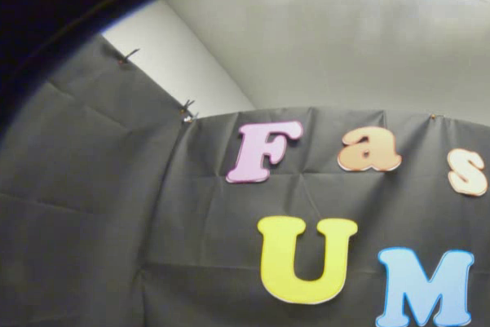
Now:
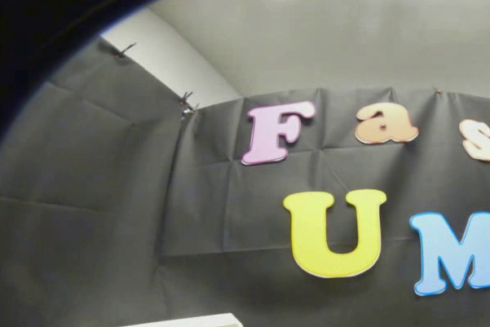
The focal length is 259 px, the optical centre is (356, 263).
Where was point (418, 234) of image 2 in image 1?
[385, 269]
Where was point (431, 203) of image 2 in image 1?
[404, 237]
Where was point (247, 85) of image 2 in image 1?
[258, 92]
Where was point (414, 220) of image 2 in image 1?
[383, 254]
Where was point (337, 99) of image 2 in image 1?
[326, 120]
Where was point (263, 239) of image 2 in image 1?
[236, 258]
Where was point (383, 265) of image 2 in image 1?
[348, 296]
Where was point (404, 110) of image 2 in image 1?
[391, 136]
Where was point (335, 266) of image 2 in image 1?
[299, 292]
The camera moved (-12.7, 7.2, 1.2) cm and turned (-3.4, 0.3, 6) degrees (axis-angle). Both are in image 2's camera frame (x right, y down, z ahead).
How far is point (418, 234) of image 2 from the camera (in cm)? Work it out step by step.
Match in image 1: (385, 269)
Lens distortion: too large to triangulate
Estimated depth ≈ 92.7 cm
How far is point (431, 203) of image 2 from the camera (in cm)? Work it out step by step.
Match in image 1: (404, 237)
Lens distortion: too large to triangulate
Estimated depth ≈ 93.3 cm
